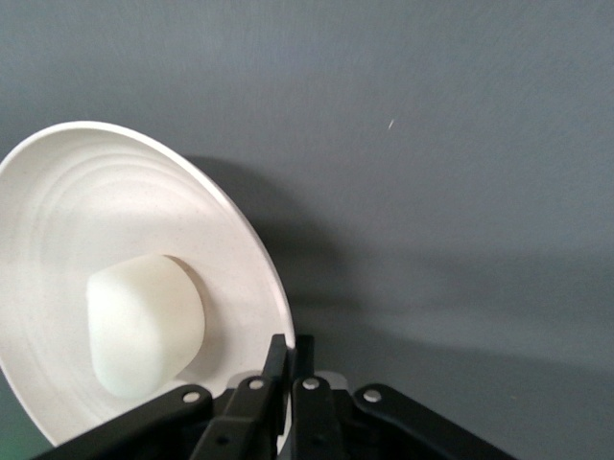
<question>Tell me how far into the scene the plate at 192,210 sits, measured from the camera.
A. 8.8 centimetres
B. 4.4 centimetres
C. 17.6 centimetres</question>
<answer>C</answer>
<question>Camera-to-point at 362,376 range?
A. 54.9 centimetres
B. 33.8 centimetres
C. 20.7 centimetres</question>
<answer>C</answer>
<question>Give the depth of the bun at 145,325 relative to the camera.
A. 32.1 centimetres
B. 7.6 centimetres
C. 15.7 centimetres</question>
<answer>C</answer>
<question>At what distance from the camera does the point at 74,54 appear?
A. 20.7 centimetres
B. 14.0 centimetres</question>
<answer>A</answer>
